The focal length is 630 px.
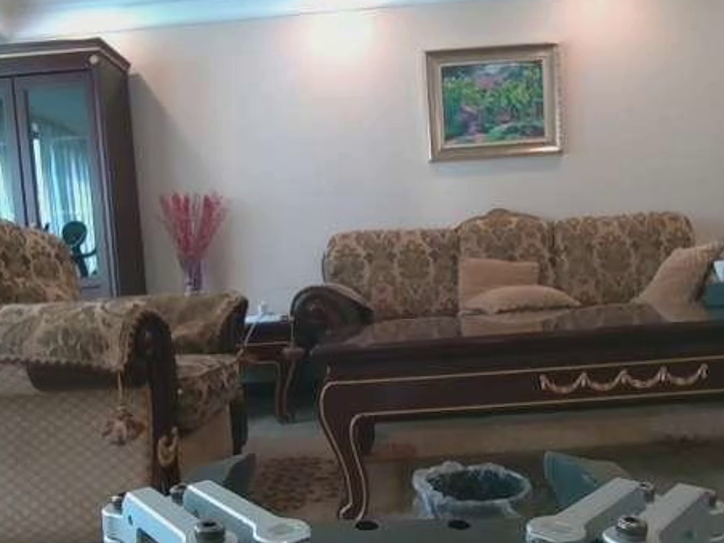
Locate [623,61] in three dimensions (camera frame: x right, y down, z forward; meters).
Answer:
(1.569, -1.251, 3.850)

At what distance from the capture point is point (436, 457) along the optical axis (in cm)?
229.3

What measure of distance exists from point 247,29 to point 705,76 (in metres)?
2.767

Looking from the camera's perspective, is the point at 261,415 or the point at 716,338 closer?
the point at 716,338

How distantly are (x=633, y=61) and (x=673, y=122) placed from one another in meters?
0.436

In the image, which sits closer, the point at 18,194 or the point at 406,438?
the point at 406,438

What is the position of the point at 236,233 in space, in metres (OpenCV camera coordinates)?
(-0.771, -0.230, 3.911)

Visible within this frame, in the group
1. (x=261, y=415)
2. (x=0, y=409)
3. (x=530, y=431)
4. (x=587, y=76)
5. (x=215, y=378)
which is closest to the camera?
(x=0, y=409)

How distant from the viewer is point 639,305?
2.379m

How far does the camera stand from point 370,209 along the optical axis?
388.6 cm

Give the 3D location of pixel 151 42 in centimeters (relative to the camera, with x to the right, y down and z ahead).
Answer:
(-128.7, -139.4, 396.5)

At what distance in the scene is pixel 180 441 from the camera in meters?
1.796

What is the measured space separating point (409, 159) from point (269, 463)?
7.088 feet

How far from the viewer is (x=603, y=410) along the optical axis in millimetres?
2740

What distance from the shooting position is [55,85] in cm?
355.1

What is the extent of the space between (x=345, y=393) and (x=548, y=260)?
2.165m

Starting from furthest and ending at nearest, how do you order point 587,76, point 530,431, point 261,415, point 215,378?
1. point 587,76
2. point 261,415
3. point 530,431
4. point 215,378

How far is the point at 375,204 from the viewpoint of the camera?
388.6 centimetres

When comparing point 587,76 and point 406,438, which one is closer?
point 406,438

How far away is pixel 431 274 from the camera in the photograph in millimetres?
3537

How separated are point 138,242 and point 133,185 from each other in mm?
348

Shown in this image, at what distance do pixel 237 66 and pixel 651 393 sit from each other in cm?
314.5

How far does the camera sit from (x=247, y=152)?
12.872 feet
